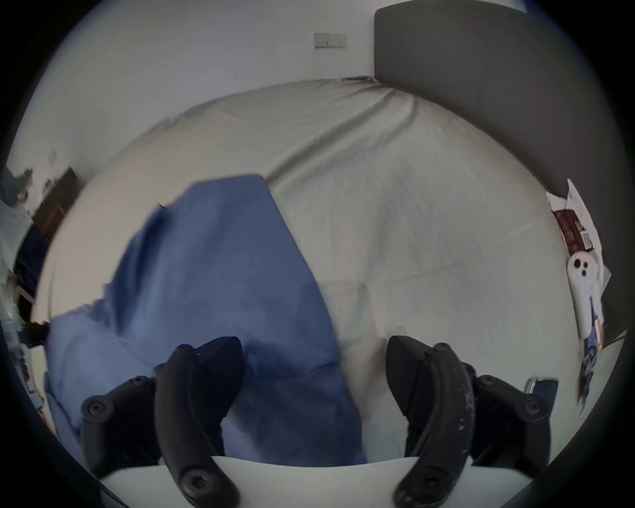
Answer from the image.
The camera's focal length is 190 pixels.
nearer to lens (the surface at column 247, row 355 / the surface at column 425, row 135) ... The surface at column 247, row 355
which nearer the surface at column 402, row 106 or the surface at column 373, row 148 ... The surface at column 373, row 148
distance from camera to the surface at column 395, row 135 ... 25.1 cm
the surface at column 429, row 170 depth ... 19.8 cm
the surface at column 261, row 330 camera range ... 11.2 cm
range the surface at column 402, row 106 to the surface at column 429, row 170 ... 33.8 cm
